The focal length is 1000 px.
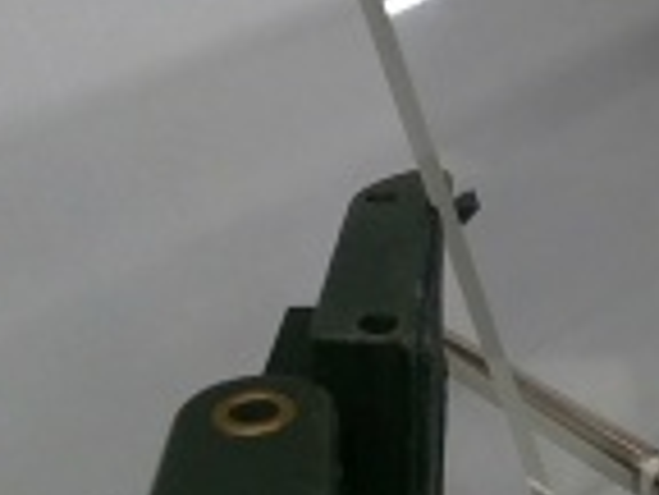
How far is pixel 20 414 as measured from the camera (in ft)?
0.530

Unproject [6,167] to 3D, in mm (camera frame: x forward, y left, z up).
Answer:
(187, 57, 15)

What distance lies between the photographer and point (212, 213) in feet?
0.595

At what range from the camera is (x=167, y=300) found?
17.2 cm

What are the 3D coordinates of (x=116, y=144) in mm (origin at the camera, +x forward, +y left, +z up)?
(190, 38, 19)

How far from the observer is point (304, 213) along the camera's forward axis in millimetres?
182

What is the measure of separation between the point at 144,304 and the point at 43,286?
17 mm

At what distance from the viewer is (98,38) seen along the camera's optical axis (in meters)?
0.204

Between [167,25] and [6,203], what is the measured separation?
5.0cm

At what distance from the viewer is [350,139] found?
0.191 meters

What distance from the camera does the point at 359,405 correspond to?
3.12 inches

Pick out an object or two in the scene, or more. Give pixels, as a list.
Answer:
- slim metal standoff pin (592, 451)

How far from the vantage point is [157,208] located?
0.598ft
